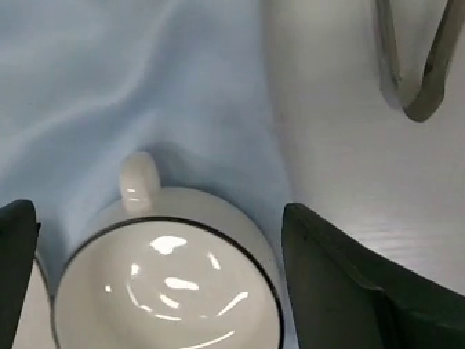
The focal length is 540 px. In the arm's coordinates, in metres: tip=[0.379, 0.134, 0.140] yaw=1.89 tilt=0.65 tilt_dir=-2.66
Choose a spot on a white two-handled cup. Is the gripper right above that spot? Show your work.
White two-handled cup: at (170, 324)
Where the gripper would land: (195, 136)
Gap right in the image ≈ -0.013 m
Gap up in the image ≈ -0.101 m
Image right, in the arm's axes = (cos(yaw), sin(yaw)) = (cos(1.89), sin(1.89)) = (-0.314, 0.949)
Image up, in the arm's axes = (-sin(yaw), cos(yaw)) = (-0.949, -0.314)
Move = gap right × image right + gap up × image up = -0.013 × (-0.314, 0.949) + (-0.101) × (-0.949, -0.314) = (0.100, 0.019) m
Target = tip + move = (0.379, 0.134) + (0.100, 0.019) = (0.479, 0.153) m
Distance to move = √(0.100² + 0.019²) = 0.102 m
Lined up (within 0.02 m)? 0.102 ≥ 0.02, so no
